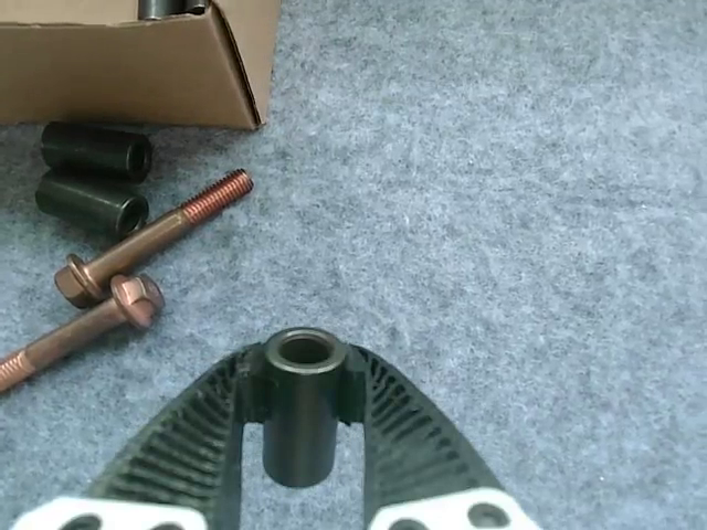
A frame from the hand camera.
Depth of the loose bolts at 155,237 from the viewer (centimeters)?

17.6 cm

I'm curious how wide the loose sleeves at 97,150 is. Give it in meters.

0.016 m

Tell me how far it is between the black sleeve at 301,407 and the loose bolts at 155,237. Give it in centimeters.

9.8 cm

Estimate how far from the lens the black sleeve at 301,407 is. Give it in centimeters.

10.7 cm

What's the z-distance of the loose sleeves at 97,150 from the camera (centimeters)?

18.2 cm

